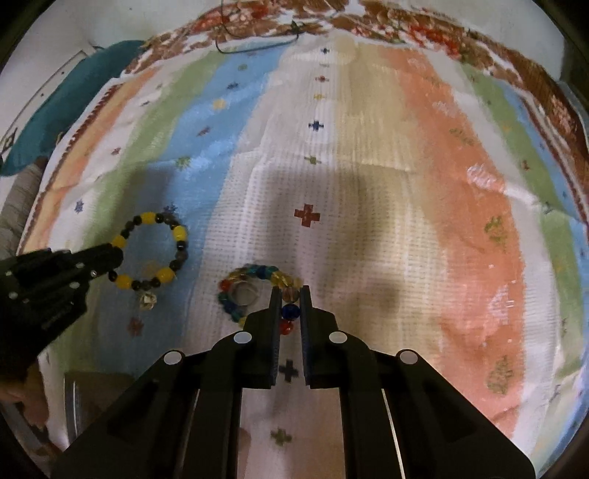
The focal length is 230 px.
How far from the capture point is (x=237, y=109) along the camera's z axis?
0.814 ft

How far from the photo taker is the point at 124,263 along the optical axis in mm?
183

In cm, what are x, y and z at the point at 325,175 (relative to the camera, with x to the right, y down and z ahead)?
(2.7, -5.7, 18.9)

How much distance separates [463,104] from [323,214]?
32.4 centimetres

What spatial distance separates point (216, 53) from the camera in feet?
1.191

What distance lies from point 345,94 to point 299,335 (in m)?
0.275

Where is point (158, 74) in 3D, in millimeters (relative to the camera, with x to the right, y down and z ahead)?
(-328, -401, 363)

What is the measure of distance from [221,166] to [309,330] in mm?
183

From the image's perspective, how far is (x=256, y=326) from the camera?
0.087 meters

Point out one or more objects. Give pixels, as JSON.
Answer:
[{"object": "multicoloured bracelet", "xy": [258, 291]}, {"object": "small clear charm", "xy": [148, 300]}]

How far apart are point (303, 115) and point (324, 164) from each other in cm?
8.2

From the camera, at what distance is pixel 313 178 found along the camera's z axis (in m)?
0.188

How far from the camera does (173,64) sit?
1.224 ft

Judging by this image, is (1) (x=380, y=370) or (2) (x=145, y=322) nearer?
(1) (x=380, y=370)

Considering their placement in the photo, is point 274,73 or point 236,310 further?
point 274,73

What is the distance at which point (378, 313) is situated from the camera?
0.470 feet

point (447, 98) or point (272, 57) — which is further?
point (272, 57)

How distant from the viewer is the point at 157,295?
0.168 metres
